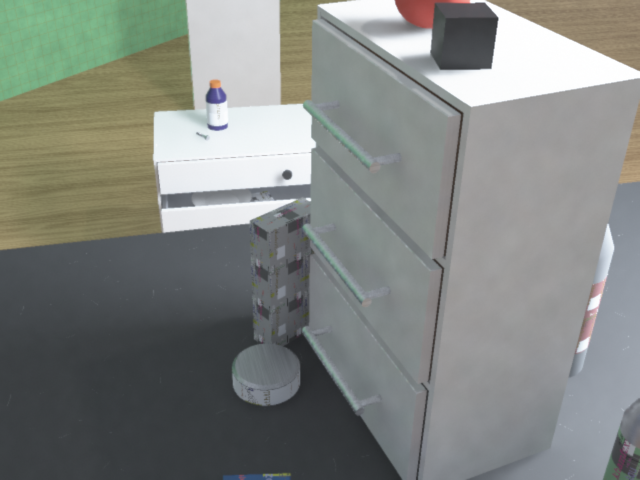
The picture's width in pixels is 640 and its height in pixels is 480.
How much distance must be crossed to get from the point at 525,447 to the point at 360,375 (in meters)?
0.204

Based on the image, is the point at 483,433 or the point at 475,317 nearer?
the point at 475,317

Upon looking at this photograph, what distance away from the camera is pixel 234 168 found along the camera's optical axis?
1.991 metres

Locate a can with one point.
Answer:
[266, 374]

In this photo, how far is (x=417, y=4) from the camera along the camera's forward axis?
71.8 cm

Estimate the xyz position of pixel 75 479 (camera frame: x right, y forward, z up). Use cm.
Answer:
(-27.0, 85.0, -26.5)

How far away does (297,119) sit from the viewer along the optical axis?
2.176 m

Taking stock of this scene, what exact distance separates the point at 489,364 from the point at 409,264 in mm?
141

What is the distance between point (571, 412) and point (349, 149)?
18.76 inches

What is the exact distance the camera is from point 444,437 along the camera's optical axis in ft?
2.623

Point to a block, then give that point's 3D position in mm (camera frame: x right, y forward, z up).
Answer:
(463, 35), at (120, 643, 171)

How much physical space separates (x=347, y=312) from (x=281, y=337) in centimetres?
17.0

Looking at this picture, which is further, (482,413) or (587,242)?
(482,413)

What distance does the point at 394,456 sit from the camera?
33.50 inches

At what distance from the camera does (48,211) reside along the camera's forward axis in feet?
8.760

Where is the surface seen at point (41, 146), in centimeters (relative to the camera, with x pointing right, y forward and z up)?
(-112.2, 309.7, 37.7)

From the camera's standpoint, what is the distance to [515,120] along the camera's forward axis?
61.7 centimetres

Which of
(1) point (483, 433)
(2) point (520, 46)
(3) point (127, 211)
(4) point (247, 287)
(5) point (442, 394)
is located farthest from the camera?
(3) point (127, 211)

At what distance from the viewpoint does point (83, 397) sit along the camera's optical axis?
95.6cm
